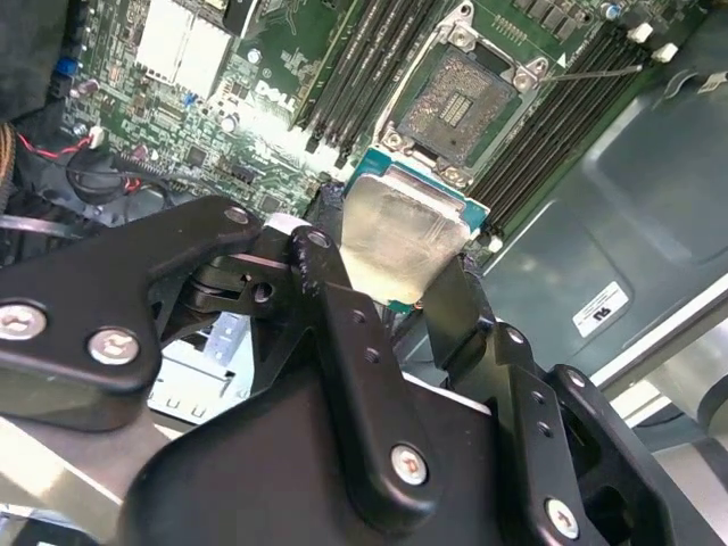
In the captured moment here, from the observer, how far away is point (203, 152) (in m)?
0.302

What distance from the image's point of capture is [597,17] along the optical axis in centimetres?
25.2

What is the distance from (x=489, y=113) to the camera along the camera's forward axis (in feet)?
0.921

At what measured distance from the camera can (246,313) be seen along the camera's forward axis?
105 millimetres

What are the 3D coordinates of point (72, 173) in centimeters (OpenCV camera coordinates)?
(-19.4, -6.5, 29.9)

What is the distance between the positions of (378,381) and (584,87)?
271 mm

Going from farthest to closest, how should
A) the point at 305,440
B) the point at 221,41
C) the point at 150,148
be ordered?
the point at 150,148 → the point at 221,41 → the point at 305,440

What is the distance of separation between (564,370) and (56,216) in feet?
0.924

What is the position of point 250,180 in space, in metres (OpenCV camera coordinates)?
(-0.077, -0.063, 0.313)

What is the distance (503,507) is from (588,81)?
27.5 centimetres

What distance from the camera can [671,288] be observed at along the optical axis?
7.87 inches

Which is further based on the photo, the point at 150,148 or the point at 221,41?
the point at 150,148

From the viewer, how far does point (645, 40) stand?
0.245 m

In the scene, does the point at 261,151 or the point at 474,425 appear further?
the point at 261,151

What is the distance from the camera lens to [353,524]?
2.28 inches

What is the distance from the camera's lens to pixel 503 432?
0.084 metres

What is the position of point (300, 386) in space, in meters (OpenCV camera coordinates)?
(-0.010, 0.019, 0.075)

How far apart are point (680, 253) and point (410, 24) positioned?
0.184m

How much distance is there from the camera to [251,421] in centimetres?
6.4

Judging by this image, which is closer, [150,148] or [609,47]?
[609,47]

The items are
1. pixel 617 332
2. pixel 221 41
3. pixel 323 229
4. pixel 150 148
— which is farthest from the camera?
pixel 150 148

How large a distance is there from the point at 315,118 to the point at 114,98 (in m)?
0.128
